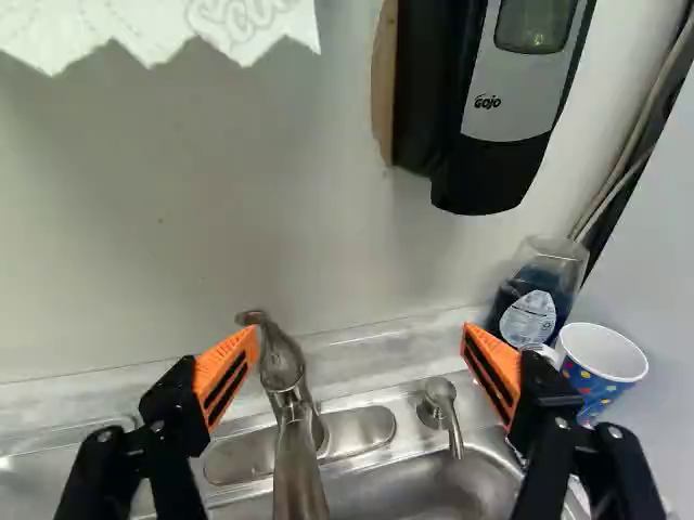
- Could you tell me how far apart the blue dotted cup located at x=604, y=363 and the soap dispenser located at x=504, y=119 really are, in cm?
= 29.9
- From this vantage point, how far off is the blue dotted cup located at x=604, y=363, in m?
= 0.291
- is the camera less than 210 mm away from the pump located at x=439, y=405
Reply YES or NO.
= NO
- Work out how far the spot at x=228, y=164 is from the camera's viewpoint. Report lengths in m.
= 0.246
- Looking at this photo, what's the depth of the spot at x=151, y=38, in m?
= 0.184
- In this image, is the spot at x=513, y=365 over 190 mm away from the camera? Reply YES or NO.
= NO
